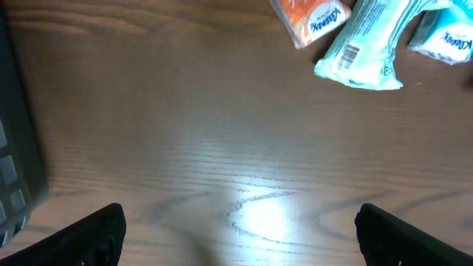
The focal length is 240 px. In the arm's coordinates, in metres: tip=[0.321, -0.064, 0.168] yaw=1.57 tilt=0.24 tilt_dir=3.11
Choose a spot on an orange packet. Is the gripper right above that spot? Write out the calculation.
Orange packet: at (311, 18)
Going straight down, the gripper lands at: (236, 129)
Offset right in the picture ≈ 0.065 m
Offset up in the picture ≈ 0.108 m
Picture right, in the arm's axes = (cos(yaw), sin(yaw)) = (cos(1.57), sin(1.57)) = (0.001, 1.000)
Picture up, in the arm's axes = (-sin(yaw), cos(yaw)) = (-1.000, 0.001)
Move = offset right * picture right + offset up * picture up = 0.065 * (0.001, 1.000) + 0.108 * (-1.000, 0.001) = (-0.108, 0.065) m
Goal = tip + move = (0.321, -0.064) + (-0.108, 0.065) = (0.213, 0.001) m
Distance to move = sqrt((-0.108)^2 + 0.065^2) = 0.126 m
Lined up (within 0.02 m)? 0.126 >= 0.02, so no
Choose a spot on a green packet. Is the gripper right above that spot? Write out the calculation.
Green packet: at (355, 63)
Going straight down, the gripper lands at: (236, 129)
Offset right in the picture ≈ 0.109 m
Offset up in the picture ≈ 0.070 m
Picture right, in the arm's axes = (cos(yaw), sin(yaw)) = (cos(1.57), sin(1.57)) = (0.001, 1.000)
Picture up, in the arm's axes = (-sin(yaw), cos(yaw)) = (-1.000, 0.001)
Move = offset right * picture right + offset up * picture up = 0.109 * (0.001, 1.000) + 0.070 * (-1.000, 0.001) = (-0.070, 0.109) m
Goal = tip + move = (0.321, -0.064) + (-0.070, 0.109) = (0.251, 0.045) m
Distance to move = sqrt((-0.070)^2 + 0.109^2) = 0.130 m
Lined up (within 0.02 m)? 0.130 >= 0.02, so no
